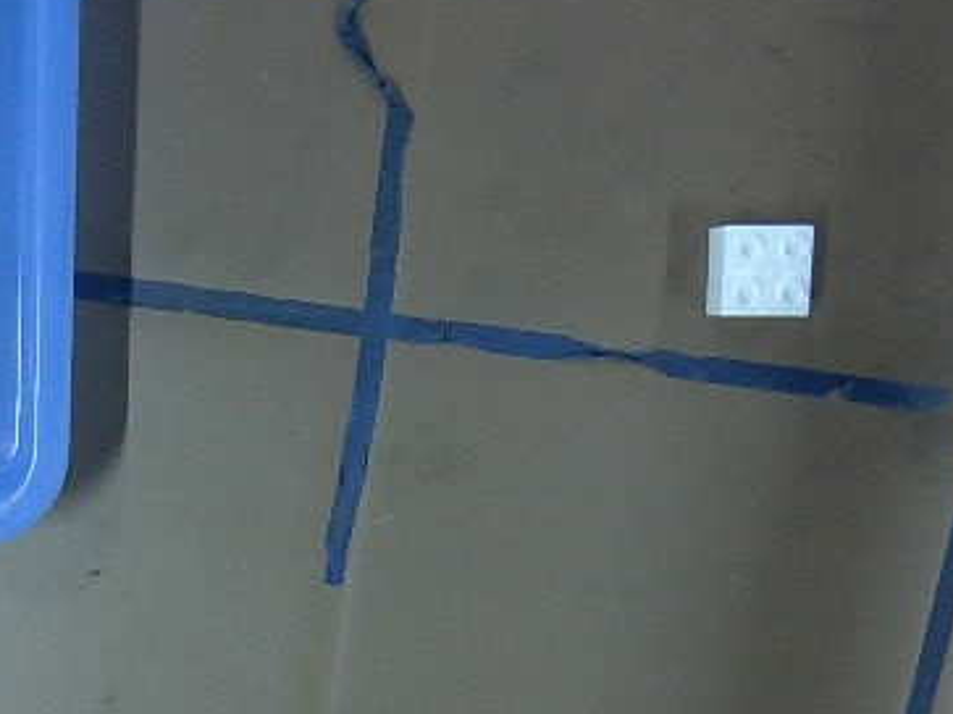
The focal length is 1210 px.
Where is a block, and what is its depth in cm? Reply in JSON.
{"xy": [757, 258], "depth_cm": 43.1}
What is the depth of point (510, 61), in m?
0.43
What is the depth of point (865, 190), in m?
0.44
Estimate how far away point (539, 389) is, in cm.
45.7
